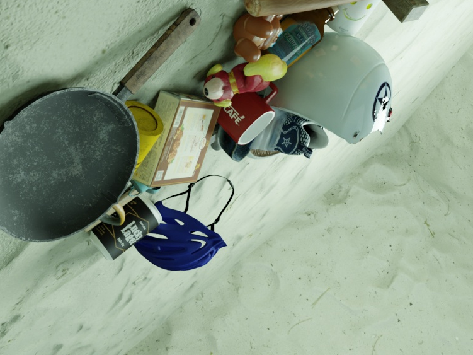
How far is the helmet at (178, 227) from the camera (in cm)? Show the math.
Opposite edges: (134, 245), (226, 245)
Real size across the view ≈ 19.7 cm
Size in the image = 226 - 134 = 92 px
Focal length ≈ 580 px
Depth = focal length * real size / size in the image = 580 * 19.7 / 92 = 124.2 cm
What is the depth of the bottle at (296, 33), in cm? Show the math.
Opposite edges: (321, 9), (288, 66)
Real size across the view ≈ 11.3 cm
Size in the image = sqrt((321 - 288)^2 + (66 - 9)^2) = 66 px
Depth = focal length * real size / size in the image = 580 * 11.3 / 66 = 99.3 cm
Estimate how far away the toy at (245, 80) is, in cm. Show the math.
Opposite edges: (204, 96), (282, 59)
Real size across the view ≈ 13.7 cm
Size in the image = sqrt((282 - 204)^2 + (96 - 59)^2) = 86 px
Depth = focal length * real size / size in the image = 580 * 13.7 / 86 = 92.4 cm
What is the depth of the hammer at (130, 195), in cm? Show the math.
Opposite edges: (84, 231), (213, 136)
Real size across the view ≈ 30.5 cm
Size in the image = sqrt((213 - 84)^2 + (231 - 136)^2) = 160 px
Depth = focal length * real size / size in the image = 580 * 30.5 / 160 = 110.6 cm
